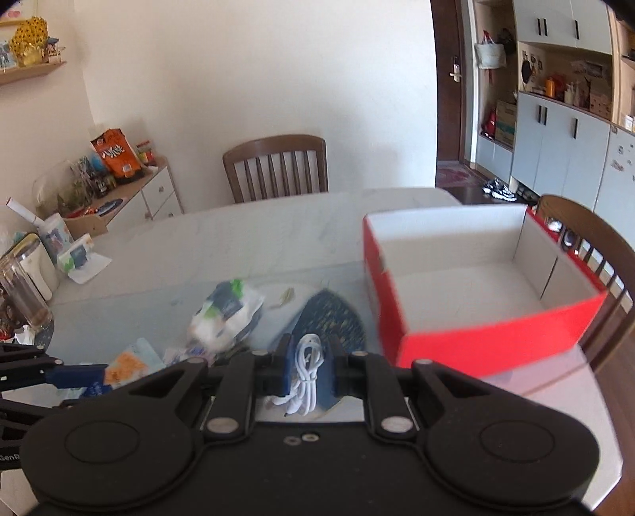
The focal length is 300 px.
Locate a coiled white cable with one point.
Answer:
[306,371]

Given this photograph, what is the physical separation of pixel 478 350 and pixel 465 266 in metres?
0.23

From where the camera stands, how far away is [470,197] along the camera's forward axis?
225.1 cm

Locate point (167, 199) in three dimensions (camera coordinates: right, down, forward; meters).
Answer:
(-0.658, -0.331, 1.211)

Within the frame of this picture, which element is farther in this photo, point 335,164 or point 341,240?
point 335,164

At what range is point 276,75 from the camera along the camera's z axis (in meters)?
1.03

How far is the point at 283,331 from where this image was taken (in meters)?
0.39

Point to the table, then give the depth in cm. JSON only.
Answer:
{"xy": [278, 242], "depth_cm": 56.5}

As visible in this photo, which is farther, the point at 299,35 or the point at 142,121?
the point at 142,121

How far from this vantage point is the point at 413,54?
97.9 cm

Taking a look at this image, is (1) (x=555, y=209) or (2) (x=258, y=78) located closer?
(1) (x=555, y=209)

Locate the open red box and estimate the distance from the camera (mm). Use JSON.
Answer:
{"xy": [476, 293], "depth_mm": 394}

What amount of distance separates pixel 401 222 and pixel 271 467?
387mm

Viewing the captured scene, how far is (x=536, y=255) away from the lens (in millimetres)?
363

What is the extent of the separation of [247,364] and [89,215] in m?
0.94

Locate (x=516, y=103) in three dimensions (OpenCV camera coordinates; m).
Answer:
(1.761, -1.455, 1.771)

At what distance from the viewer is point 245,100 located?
109.4cm

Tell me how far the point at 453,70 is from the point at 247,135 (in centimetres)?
247.2

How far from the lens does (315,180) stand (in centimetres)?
129.9

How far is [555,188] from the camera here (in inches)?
62.69
